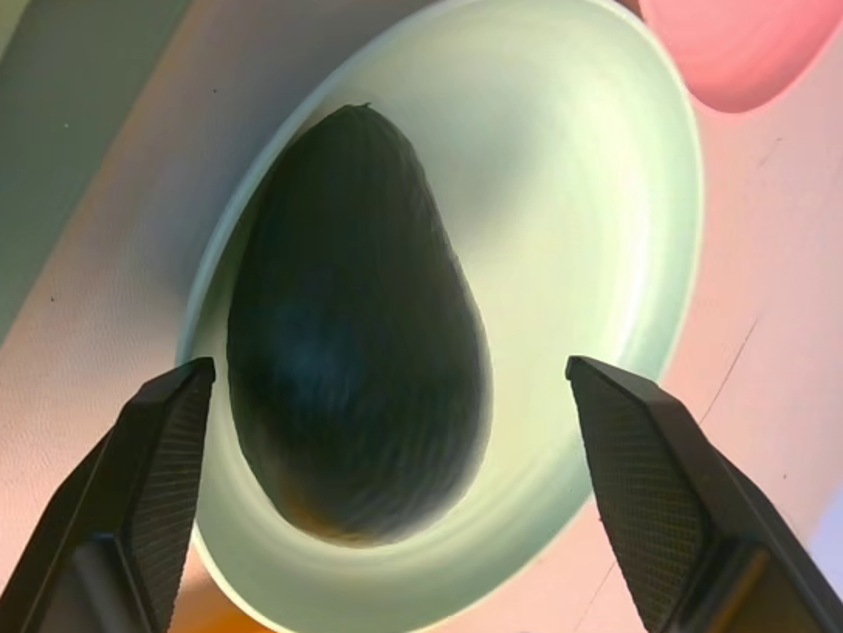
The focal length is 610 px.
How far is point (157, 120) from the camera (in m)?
0.127
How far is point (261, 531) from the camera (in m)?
0.178
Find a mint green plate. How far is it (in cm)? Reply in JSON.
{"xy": [581, 233], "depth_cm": 21.1}
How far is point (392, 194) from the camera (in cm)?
13.1
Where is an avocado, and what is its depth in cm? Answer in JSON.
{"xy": [357, 343], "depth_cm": 12.4}
